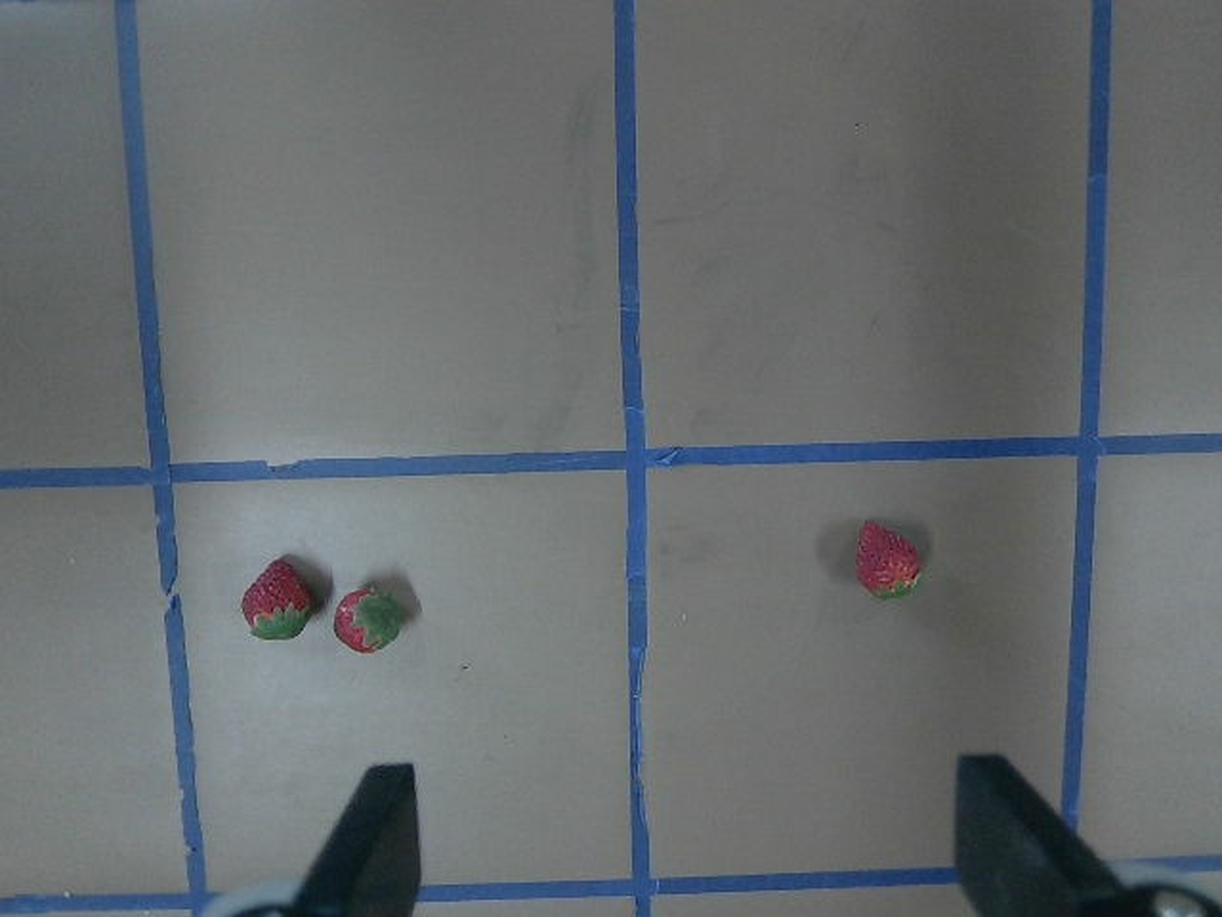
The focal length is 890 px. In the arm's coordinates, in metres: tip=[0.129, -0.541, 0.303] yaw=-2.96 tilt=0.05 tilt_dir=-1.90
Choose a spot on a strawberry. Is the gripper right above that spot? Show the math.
Strawberry: at (888, 564)
Going straight down, the gripper lands at: (629, 535)
Gap right in the image ≈ 0.127 m
Gap up in the image ≈ -0.013 m
Image right, in the arm's axes = (cos(yaw), sin(yaw)) = (cos(-2.96), sin(-2.96)) = (-0.984, -0.181)
Image up, in the arm's axes = (-sin(yaw), cos(yaw)) = (0.181, -0.984)
Move = gap right · image right + gap up · image up = 0.127 · (-0.984, -0.181) + (-0.013) · (0.181, -0.984) = (-0.127, -0.010) m
Target = tip + move = (0.129, -0.541) + (-0.127, -0.010) = (0.002, -0.551) m
Length of the move = √((-0.127)² + (-0.010)²) = 0.127 m
Lined up (within 0.02 m)? 0.127 ≥ 0.02, so no
